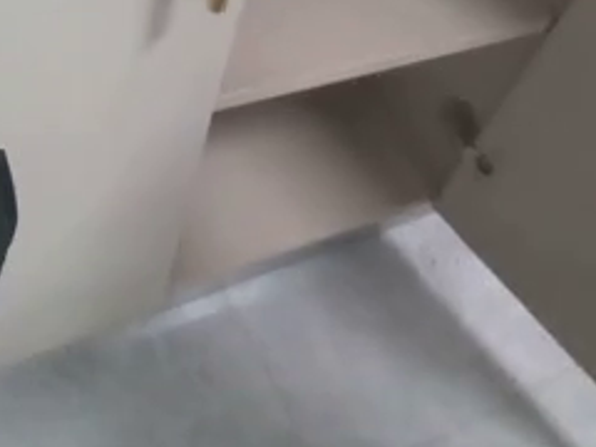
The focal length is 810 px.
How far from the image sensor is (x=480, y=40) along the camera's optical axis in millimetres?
723

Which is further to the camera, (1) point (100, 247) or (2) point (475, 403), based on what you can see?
(2) point (475, 403)

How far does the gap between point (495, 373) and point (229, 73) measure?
60.4 centimetres

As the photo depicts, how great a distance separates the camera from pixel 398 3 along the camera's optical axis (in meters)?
0.719

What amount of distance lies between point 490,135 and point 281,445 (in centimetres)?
41.1

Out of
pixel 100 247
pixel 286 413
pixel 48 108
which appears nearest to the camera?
pixel 48 108

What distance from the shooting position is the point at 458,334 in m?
1.044

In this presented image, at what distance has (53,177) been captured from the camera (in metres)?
0.521

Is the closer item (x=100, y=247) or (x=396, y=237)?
(x=100, y=247)

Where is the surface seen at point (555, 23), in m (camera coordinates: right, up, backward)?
(0.245, 0.192, -0.783)

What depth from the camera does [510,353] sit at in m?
1.053

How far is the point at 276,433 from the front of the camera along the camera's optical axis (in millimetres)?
899

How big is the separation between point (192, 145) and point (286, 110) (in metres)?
0.377

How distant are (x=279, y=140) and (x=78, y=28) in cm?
52.9

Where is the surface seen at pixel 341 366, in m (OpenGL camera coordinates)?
(0.049, -0.169, -0.969)

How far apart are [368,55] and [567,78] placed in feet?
0.798

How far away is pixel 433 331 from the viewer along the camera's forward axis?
1036 millimetres

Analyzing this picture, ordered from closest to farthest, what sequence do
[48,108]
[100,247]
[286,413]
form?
[48,108], [100,247], [286,413]

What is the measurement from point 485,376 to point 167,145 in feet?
1.993

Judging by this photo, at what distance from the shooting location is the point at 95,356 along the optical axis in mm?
877

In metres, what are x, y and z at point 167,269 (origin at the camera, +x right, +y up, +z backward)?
(-0.122, -0.042, -0.742)

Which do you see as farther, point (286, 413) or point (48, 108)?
point (286, 413)

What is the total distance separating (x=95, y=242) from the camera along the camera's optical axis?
2.059 feet
